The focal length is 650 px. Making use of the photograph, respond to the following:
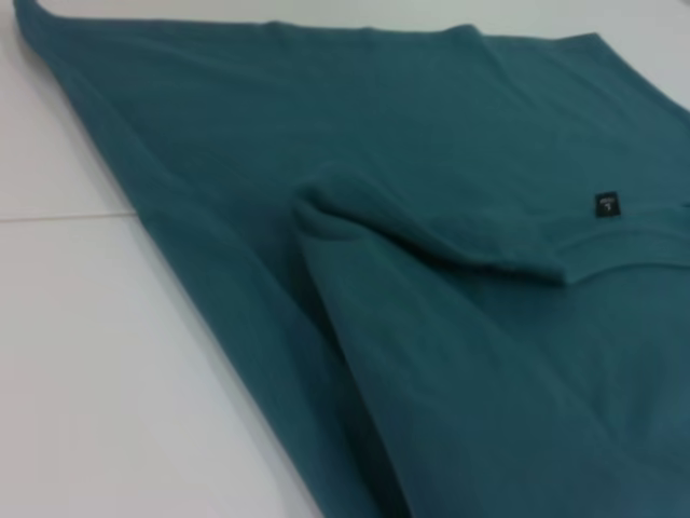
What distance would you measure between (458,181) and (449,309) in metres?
0.119

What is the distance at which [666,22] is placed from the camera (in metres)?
0.783

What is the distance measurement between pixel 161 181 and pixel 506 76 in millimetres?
328

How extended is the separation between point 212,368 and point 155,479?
0.051m

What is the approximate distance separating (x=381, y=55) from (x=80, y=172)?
0.896 feet

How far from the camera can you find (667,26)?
773 mm

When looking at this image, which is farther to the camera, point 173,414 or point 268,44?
point 268,44

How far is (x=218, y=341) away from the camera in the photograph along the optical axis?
0.272 m

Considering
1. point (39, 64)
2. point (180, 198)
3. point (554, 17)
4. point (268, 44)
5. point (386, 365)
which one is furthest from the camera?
point (554, 17)

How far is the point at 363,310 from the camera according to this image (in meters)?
0.296

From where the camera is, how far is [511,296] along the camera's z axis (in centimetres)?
33.9

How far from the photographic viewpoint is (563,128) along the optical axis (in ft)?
1.630

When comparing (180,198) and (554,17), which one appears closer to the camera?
(180,198)

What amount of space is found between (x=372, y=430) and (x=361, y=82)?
293 millimetres

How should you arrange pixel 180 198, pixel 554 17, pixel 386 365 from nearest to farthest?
pixel 386 365 → pixel 180 198 → pixel 554 17

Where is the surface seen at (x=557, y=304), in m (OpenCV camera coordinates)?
(0.113, 0.021, 0.341)

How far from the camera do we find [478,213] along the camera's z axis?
380mm

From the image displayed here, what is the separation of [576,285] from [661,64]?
42.8cm

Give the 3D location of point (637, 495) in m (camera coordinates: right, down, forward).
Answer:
(0.116, 0.091, 0.258)

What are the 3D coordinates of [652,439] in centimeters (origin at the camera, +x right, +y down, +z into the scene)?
(13.6, 7.6, 28.7)

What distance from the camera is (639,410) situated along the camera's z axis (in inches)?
11.72

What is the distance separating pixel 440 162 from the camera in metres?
0.418
